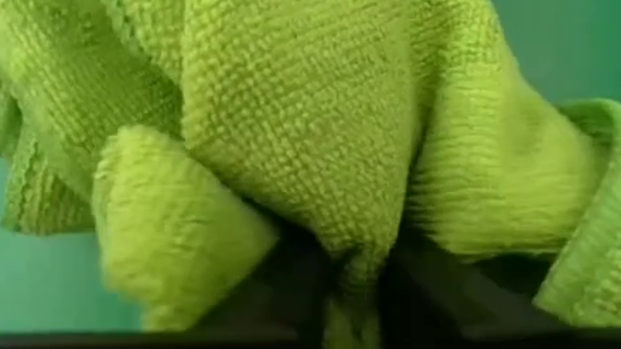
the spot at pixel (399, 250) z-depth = 8 centimetres
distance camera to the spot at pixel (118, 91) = 9 centimetres
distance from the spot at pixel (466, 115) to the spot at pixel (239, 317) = 6 centimetres
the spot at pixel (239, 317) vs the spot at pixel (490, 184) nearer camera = the spot at pixel (239, 317)
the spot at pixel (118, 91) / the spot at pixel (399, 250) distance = 6 centimetres
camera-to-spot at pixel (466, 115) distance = 9 centimetres
